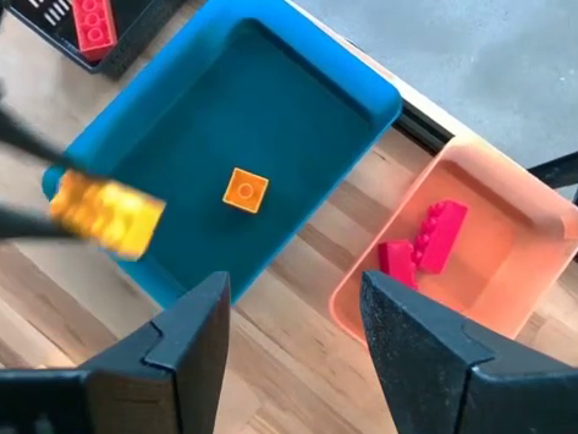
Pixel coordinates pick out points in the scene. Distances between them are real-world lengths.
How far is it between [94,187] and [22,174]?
8.39 inches

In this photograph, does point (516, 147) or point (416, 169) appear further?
point (516, 147)

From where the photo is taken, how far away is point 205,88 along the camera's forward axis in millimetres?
389

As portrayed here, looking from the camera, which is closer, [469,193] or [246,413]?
[246,413]

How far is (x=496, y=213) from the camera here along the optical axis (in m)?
0.384

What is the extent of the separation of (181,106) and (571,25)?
1491mm

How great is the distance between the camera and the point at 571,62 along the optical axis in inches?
52.40

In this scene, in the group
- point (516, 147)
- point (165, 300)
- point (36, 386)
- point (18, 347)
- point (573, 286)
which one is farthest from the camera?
point (516, 147)

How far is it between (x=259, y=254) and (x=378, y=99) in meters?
0.176

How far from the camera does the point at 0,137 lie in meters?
0.199

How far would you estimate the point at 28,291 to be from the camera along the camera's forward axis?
35.5 cm

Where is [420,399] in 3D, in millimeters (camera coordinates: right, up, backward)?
(24, -34, -75)

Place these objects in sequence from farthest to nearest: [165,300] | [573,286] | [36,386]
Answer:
1. [573,286]
2. [165,300]
3. [36,386]

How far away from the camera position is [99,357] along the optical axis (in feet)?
0.197

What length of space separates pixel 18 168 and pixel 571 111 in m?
1.519

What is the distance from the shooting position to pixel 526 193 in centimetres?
34.1

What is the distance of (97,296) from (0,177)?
0.153 m

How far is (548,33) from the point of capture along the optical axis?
133.9 centimetres

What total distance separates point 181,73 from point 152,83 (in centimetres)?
3.7

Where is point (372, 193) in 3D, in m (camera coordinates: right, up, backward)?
(0.078, 0.022, -0.384)

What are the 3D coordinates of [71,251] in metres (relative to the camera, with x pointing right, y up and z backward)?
(-0.207, -0.033, -0.362)

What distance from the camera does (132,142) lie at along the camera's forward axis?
373 millimetres

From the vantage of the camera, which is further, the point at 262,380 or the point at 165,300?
the point at 262,380
